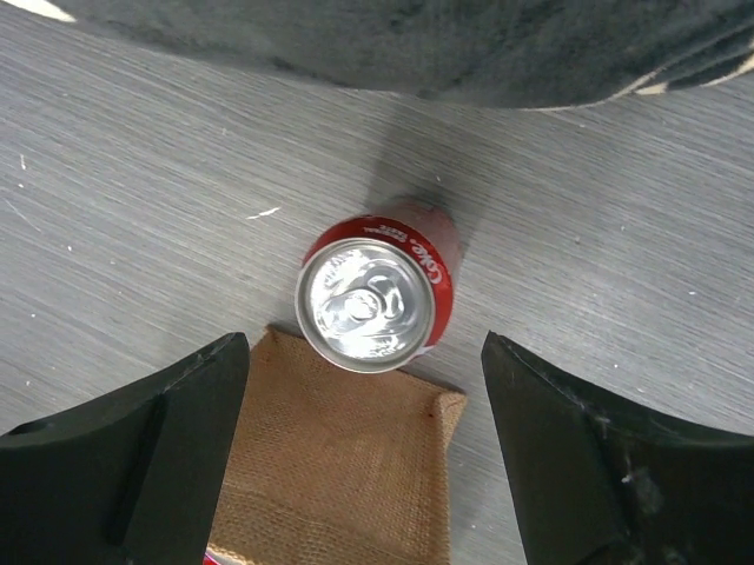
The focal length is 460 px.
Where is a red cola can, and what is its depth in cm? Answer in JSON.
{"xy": [375, 288], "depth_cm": 17.4}
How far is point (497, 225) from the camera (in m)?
0.27
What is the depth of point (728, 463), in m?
0.05
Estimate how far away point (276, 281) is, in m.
0.31
